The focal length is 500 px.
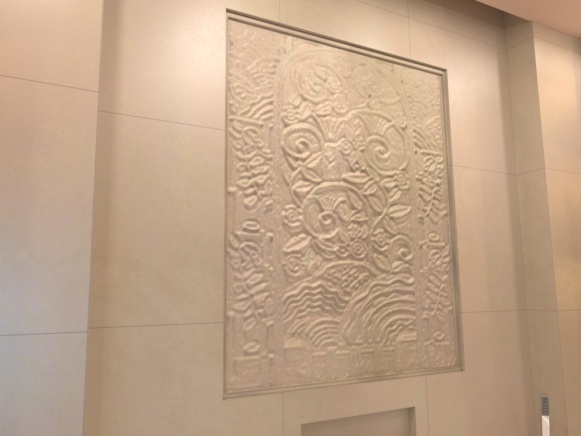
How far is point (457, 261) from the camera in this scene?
2161 mm

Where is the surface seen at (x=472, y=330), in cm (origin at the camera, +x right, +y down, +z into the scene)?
(78, 48, 214)

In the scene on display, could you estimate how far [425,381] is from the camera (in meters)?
1.98

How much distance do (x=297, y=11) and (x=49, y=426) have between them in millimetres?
1592

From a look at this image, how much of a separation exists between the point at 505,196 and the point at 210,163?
1.45 m

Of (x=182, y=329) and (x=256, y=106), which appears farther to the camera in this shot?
(x=256, y=106)

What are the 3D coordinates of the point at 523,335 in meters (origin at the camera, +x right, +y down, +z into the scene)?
(1.07, 0.54, 2.30)

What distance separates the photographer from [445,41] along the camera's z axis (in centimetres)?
231

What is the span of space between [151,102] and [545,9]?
1.86 metres

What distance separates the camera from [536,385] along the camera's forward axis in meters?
2.27

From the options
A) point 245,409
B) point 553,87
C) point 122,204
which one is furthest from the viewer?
point 553,87

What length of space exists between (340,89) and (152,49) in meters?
0.75

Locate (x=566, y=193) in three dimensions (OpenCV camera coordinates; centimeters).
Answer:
(129, -11, 235)

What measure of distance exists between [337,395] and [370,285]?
1.41 feet

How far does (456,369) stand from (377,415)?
0.42 m

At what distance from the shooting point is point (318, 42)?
1983 millimetres

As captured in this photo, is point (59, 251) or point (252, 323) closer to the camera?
point (59, 251)

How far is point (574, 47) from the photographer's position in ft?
8.35

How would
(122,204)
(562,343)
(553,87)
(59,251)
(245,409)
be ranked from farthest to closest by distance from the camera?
(553,87), (562,343), (245,409), (122,204), (59,251)

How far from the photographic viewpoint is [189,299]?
5.15 ft

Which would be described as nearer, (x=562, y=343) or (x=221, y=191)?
(x=221, y=191)

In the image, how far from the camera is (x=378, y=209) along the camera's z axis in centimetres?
202

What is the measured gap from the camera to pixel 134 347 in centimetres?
147
